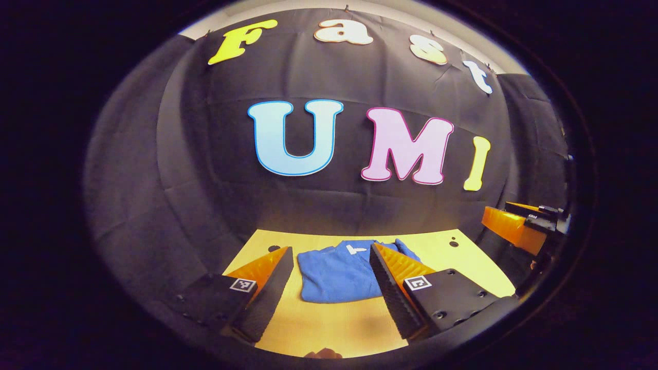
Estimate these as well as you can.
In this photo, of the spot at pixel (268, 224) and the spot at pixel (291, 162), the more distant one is the spot at pixel (268, 224).
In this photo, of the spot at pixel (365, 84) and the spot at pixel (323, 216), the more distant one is the spot at pixel (323, 216).
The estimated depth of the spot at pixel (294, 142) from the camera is 53.1 centimeters.
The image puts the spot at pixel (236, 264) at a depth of 50.7 centimeters.
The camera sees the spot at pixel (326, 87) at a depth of 44.9 centimeters.
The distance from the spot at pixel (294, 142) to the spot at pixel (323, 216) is 35.7 centimeters.
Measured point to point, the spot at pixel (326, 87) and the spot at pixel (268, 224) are 69.6 centimeters apart.
